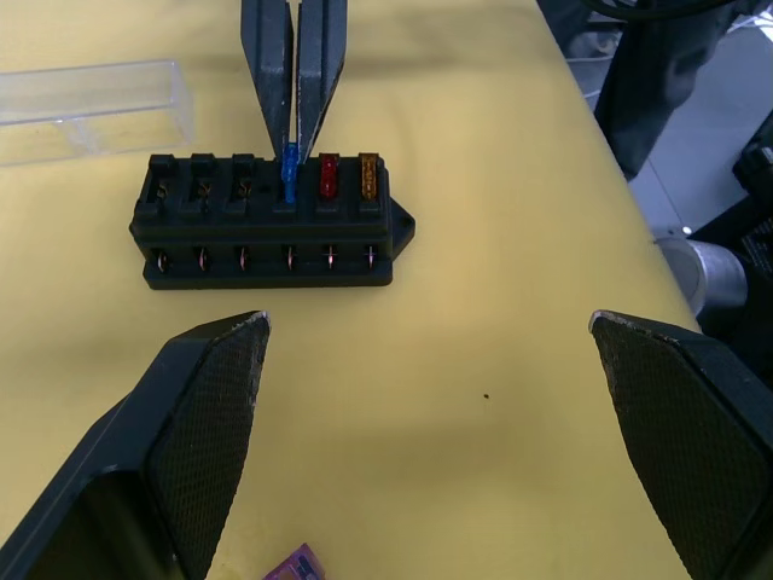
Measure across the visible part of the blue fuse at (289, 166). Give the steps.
Actual size ≈ 2.0 cm
Endpoints: (289, 143), (289, 203)
Size in the image = 203 - 143 = 60 px
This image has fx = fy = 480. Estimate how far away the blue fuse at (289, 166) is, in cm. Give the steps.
Depth = focal length * actual size / size in the image = 480 * 2.0 / 60 = 16.0 cm
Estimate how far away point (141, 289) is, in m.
0.190
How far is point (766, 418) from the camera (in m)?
0.060
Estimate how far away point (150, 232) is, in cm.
16.4
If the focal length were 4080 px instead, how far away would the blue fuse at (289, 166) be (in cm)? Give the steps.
Depth = focal length * actual size / size in the image = 4080 * 2.0 / 60 = 136.0 cm
